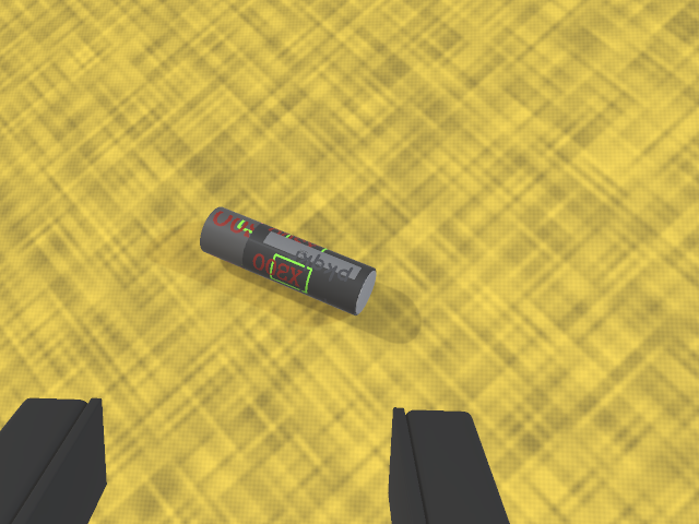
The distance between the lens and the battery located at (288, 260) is 21.9 centimeters.
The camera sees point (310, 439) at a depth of 21.7 centimeters.
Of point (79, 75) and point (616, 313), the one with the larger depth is point (79, 75).
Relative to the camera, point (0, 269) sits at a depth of 24.6 centimeters.
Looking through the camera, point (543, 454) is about 20.8 centimeters away.
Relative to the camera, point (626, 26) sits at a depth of 24.6 centimeters.
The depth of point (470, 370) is 21.7 centimeters.
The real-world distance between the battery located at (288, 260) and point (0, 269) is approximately 9.6 centimeters.
